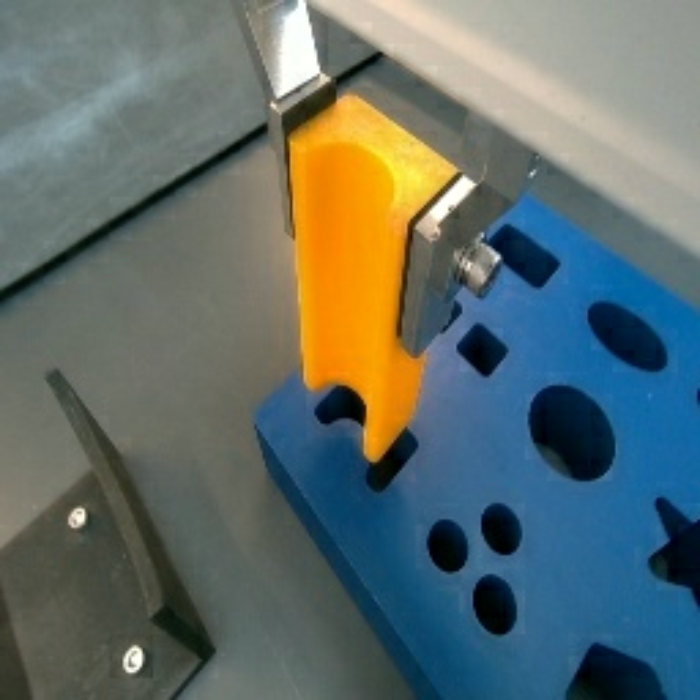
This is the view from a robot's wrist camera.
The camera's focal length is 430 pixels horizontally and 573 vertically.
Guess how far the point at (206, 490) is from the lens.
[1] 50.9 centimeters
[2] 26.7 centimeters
2
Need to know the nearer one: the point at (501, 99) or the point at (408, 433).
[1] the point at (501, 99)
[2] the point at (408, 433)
1
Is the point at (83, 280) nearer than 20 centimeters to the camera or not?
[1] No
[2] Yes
1
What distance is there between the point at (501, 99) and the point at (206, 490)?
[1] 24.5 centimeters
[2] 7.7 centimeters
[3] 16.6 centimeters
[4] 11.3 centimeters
1
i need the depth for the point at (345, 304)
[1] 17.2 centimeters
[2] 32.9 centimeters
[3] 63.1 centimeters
1
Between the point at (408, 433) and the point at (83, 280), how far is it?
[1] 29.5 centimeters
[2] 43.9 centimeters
1
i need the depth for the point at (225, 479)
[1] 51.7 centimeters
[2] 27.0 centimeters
2
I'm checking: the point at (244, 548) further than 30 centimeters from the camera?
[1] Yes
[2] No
2
